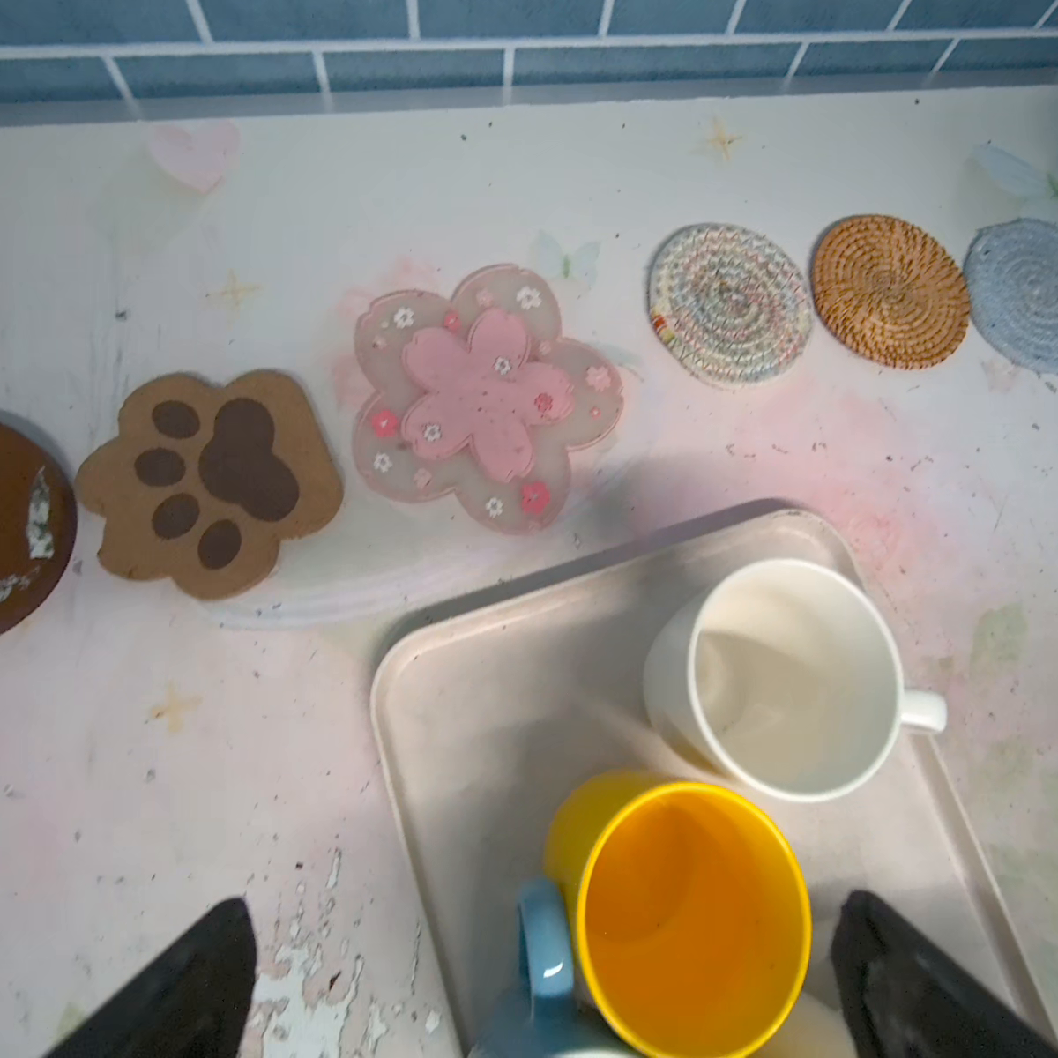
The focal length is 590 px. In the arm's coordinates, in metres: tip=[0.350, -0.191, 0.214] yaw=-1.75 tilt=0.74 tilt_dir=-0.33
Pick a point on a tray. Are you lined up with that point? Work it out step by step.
Tray: pixel (508, 711)
Where the gripper would land if it went straight down: (483, 798)
Error right in the image: about 0.011 m
Error up in the image: about 0.039 m
Image right, in the arm's axes = (cos(yaw), sin(yaw)) = (cos(-1.75), sin(-1.75)) = (-0.178, -0.984)
Image up, in the arm's axes = (-sin(yaw), cos(yaw)) = (0.984, -0.178)
Move = error right * image right + error up * image up = 0.011 * (-0.178, -0.984) + 0.039 * (0.984, -0.178) = (0.036, -0.018) m
New position = tip + move = (0.350, -0.191) + (0.036, -0.018) = (0.386, -0.209) m
Length of the move = sqrt(0.036^2 + (-0.018)^2) = 0.040 m
Lined up (within 0.02 m)? 0.040 >= 0.02, so no
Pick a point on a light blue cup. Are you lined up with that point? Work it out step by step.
Light blue cup: pixel (538, 1026)
Where the gripper would land if it went straight down: (483, 798)
Error right in the image: about 0.015 m
Error up in the image: about -0.059 m
Image right, in the arm's axes = (cos(yaw), sin(yaw)) = (cos(-1.75), sin(-1.75)) = (-0.178, -0.984)
Image up, in the arm's axes = (-sin(yaw), cos(yaw)) = (0.984, -0.178)
Move = error right * image right + error up * image up = 0.015 * (-0.178, -0.984) + (-0.059) * (0.984, -0.178) = (-0.061, -0.004) m
New position = tip + move = (0.350, -0.191) + (-0.061, -0.004) = (0.289, -0.195) m
Length of the move = sqrt((-0.061)^2 + (-0.004)^2) = 0.061 m
Lined up (within 0.02 m)? 0.061 >= 0.02, so no
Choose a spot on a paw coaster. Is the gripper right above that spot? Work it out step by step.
Paw coaster: pixel (214, 479)
Where the gripper would land if it went straight down: (483, 798)
Error right in the image: about -0.142 m
Error up in the image: about 0.148 m
Image right, in the arm's axes = (cos(yaw), sin(yaw)) = (cos(-1.75), sin(-1.75)) = (-0.178, -0.984)
Image up, in the arm's axes = (-sin(yaw), cos(yaw)) = (0.984, -0.178)
Move = error right * image right + error up * image up = -0.142 * (-0.178, -0.984) + 0.148 * (0.984, -0.178) = (0.171, 0.113) m
New position = tip + move = (0.350, -0.191) + (0.171, 0.113) = (0.521, -0.078) m
Length of the move = sqrt(0.171^2 + 0.113^2) = 0.205 m
Lined up (within 0.02 m)? 0.205 >= 0.02, so no
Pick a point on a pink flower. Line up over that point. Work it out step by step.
Pink flower: pixel (479, 406)
Where the gripper would land if it went straight down: (483, 798)
Error right in the image: about -0.007 m
Error up in the image: about 0.197 m
Image right, in the arm's axes = (cos(yaw), sin(yaw)) = (cos(-1.75), sin(-1.75)) = (-0.178, -0.984)
Image up, in the arm's axes = (-sin(yaw), cos(yaw)) = (0.984, -0.178)
Move = error right * image right + error up * image up = -0.007 * (-0.178, -0.984) + 0.197 * (0.984, -0.178) = (0.195, -0.028) m
New position = tip + move = (0.350, -0.191) + (0.195, -0.028) = (0.545, -0.219) m
Length of the move = sqrt(0.195^2 + (-0.028)^2) = 0.197 m
Lined up already (within 0.02 m)? 0.197 >= 0.02, so no
